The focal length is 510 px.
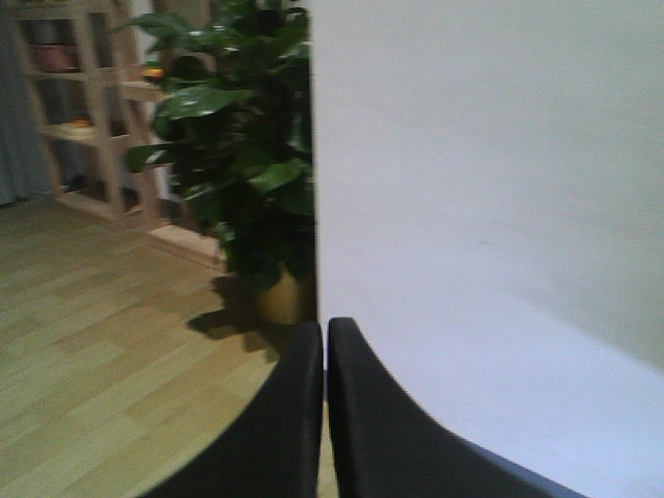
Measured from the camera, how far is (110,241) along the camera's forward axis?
106.26 inches

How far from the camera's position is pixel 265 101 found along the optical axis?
1.506 m

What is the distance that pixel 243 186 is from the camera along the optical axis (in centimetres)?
155.1

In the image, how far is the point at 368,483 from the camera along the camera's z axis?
62 millimetres

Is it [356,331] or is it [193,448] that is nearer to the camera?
[356,331]

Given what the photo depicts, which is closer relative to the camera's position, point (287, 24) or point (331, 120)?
point (331, 120)

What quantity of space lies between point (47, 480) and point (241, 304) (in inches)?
36.25

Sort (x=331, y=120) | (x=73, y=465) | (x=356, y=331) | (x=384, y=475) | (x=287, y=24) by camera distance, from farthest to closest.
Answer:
(x=287, y=24) → (x=73, y=465) → (x=331, y=120) → (x=356, y=331) → (x=384, y=475)

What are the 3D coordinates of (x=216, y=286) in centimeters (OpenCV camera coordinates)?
(-44.7, 25.7, 220.7)

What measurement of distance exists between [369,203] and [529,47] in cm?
47.4

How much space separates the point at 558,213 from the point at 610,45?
0.296 m

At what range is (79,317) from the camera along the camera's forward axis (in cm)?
200.3

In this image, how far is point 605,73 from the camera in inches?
32.89

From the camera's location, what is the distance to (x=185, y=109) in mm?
1337

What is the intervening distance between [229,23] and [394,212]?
0.839 metres

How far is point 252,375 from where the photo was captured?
5.457ft

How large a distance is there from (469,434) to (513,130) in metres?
0.756

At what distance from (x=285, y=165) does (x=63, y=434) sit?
961 mm

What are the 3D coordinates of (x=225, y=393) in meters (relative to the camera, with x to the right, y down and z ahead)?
(-0.291, 0.512, 1.583)

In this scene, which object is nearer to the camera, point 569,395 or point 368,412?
point 368,412

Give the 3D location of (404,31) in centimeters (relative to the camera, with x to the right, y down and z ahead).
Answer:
(16.2, -38.1, 100.6)

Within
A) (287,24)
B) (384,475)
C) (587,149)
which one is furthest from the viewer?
(287,24)

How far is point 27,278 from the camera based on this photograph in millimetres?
2318
